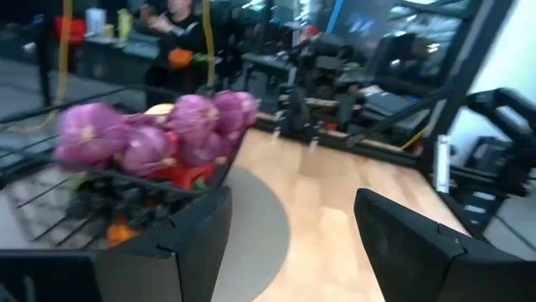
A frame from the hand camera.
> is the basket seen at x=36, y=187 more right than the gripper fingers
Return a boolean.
False
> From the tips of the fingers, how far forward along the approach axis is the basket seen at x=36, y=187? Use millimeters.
Approx. 238 millimeters.
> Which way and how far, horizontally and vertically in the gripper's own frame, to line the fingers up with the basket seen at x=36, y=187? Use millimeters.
338 millimeters to the left, 117 millimeters down.
